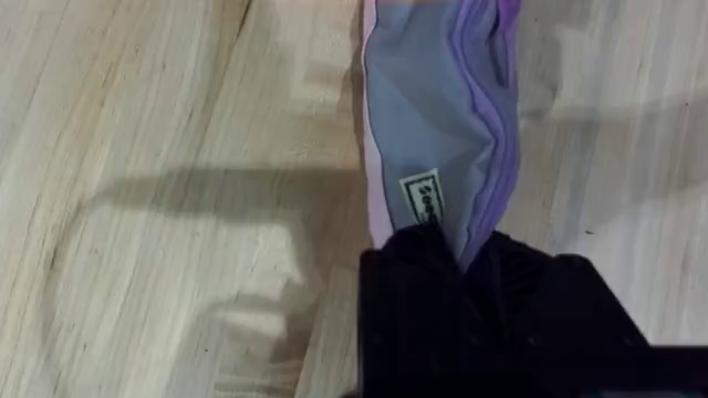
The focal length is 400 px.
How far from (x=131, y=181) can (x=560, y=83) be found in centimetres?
28.6

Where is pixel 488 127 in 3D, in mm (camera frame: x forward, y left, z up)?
(171, -58, 32)

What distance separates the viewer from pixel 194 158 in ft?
0.767

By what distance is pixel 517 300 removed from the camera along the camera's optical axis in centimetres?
14.1

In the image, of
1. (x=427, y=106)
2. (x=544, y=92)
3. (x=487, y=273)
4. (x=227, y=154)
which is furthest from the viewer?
(x=544, y=92)

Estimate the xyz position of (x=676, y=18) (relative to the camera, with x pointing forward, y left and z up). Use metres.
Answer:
(0.305, -0.247, 0.140)

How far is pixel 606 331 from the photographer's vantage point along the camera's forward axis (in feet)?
0.395

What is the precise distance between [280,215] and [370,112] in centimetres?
8.2

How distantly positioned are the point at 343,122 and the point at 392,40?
0.068 meters

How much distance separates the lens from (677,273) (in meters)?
0.290

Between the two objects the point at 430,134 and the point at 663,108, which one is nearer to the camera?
the point at 430,134

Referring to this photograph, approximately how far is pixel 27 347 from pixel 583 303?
26.3cm

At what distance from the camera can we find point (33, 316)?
213mm

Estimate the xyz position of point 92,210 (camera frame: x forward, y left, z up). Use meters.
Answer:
(0.222, 0.143, -0.004)

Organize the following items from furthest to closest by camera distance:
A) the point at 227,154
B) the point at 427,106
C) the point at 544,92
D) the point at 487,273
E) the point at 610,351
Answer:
the point at 544,92
the point at 227,154
the point at 427,106
the point at 487,273
the point at 610,351

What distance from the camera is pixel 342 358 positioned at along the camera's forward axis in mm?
242

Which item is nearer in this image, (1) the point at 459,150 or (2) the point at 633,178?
(1) the point at 459,150

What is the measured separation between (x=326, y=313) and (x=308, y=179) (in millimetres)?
81

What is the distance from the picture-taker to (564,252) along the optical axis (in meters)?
0.274

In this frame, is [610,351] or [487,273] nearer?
[610,351]

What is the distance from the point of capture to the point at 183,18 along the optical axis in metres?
0.238

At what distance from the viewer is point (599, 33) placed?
29.2 cm

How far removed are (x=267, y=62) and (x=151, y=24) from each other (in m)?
0.069
